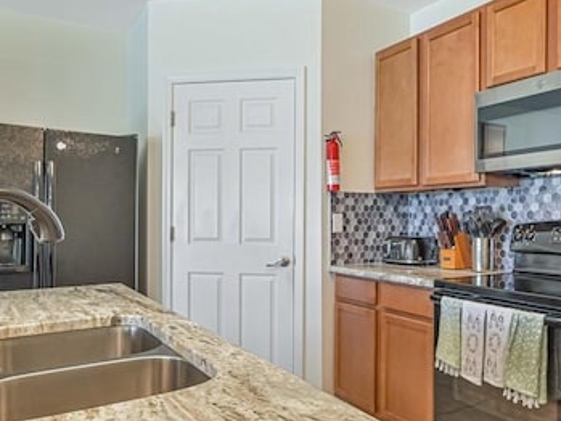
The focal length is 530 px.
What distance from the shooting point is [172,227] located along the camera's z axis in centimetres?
344

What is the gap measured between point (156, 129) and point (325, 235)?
1281mm

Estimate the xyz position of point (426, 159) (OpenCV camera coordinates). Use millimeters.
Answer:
(832, -285, 2903)

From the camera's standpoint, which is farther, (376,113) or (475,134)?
(376,113)

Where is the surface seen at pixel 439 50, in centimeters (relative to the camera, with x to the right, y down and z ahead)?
(88, -88, 283)

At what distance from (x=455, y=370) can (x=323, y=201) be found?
135 centimetres

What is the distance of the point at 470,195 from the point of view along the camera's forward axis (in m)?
3.03

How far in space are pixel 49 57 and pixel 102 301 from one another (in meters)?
2.61

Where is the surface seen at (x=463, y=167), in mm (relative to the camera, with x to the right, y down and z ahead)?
(960, -222, 2657)

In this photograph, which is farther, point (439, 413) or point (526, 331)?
point (439, 413)

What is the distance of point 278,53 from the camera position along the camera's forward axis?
3.30 metres

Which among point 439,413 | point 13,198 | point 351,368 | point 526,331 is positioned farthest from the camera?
point 351,368

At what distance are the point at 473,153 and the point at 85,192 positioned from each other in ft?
7.42

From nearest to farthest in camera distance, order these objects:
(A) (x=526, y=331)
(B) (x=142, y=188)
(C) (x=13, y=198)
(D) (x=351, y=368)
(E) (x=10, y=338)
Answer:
1. (C) (x=13, y=198)
2. (E) (x=10, y=338)
3. (A) (x=526, y=331)
4. (D) (x=351, y=368)
5. (B) (x=142, y=188)

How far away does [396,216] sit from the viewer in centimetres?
347

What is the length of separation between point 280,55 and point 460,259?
1.65 metres

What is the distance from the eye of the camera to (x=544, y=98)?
2203 mm

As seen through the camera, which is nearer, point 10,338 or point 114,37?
point 10,338

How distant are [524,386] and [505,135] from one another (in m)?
1.18

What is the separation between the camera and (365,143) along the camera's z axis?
10.9 ft

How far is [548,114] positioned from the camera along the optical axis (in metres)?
2.19

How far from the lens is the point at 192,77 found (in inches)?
135

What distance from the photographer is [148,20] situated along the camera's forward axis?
11.6 feet
